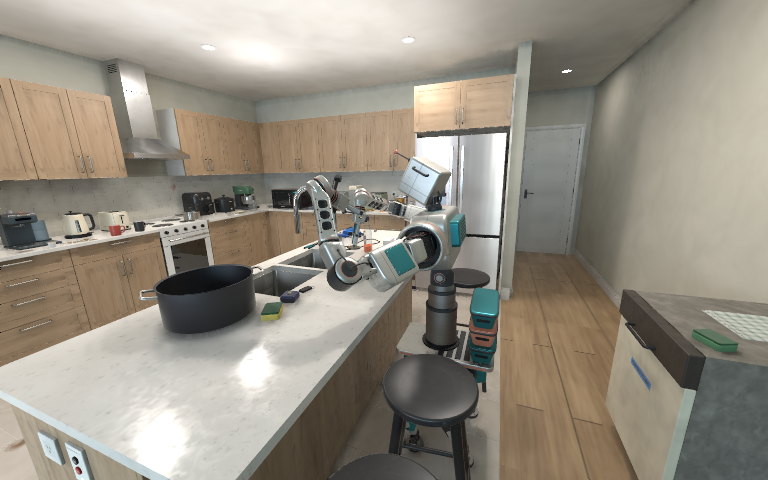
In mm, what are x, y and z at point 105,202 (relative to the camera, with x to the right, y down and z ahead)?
(-2938, -396, 3105)

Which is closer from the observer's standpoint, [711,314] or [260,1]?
[711,314]

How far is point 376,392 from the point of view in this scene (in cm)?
197.8

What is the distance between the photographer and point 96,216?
3043 millimetres

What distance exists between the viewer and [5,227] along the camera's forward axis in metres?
2.269

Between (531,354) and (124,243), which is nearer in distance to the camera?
(531,354)

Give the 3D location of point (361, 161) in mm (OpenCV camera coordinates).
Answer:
(-312, -1090, 4087)

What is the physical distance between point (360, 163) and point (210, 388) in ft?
11.942

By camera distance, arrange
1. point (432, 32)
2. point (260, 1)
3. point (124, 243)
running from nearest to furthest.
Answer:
point (260, 1) → point (432, 32) → point (124, 243)

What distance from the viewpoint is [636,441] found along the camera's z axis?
51.38 inches

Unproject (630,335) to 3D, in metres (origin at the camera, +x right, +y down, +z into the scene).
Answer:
(1.196, 0.463, 1.428)

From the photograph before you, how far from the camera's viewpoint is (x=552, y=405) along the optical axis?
1837mm

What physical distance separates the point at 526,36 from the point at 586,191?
2793 mm

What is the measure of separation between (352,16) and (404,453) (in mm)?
2941

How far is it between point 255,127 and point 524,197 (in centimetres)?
446.1

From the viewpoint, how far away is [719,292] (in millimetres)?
1721

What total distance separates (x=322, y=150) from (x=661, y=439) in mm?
4224

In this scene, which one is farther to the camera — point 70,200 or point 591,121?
point 591,121

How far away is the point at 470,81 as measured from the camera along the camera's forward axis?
2884 mm

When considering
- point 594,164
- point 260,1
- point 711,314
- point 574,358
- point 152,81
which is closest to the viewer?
point 711,314

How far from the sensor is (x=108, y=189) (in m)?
3.122

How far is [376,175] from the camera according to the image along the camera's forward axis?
4.395 m

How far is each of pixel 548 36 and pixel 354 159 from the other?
98.40 inches
